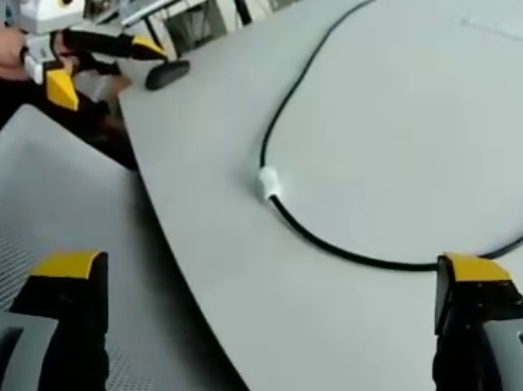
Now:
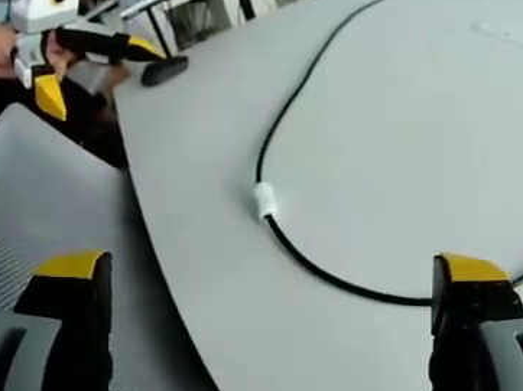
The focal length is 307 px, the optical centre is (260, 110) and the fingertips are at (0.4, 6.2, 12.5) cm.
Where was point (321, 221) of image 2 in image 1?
[323, 199]
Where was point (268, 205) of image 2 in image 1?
[272, 187]
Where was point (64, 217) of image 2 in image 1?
[77, 215]
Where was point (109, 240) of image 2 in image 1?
[120, 238]
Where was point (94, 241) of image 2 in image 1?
[101, 240]
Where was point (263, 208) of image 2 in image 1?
[267, 190]
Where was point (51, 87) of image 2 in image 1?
[63, 79]
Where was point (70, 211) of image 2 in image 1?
[82, 210]
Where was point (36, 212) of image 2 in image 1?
[48, 212]
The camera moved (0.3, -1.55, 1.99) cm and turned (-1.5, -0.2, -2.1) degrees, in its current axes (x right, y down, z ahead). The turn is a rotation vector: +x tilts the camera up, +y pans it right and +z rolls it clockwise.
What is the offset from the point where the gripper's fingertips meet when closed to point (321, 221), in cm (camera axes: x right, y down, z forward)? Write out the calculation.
In image 1: (323, 199)
Lens distortion: too large to triangulate
Depth by eye ≈ 24.0 cm
Right of the camera ≈ 5.1 cm
Down from the camera ≈ 9.3 cm
From the fingertips = (right, down, depth) - fingertips = (5.1, 9.3, 24.0) - (0.4, 6.2, 12.5) = (4.7, 3.1, 11.5) cm
Between the fingers? no
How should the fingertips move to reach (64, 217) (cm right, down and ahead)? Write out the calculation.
In image 1: (77, 215)
Lens distortion: too large to triangulate
Depth by eye ≈ 25.7 cm
Right of the camera ≈ -20.4 cm
Down from the camera ≈ 11.1 cm
From the fingertips = (right, down, depth) - fingertips = (-20.4, 11.1, 25.7) - (0.4, 6.2, 12.5) = (-20.8, 4.9, 13.2) cm
Between the fingers? no
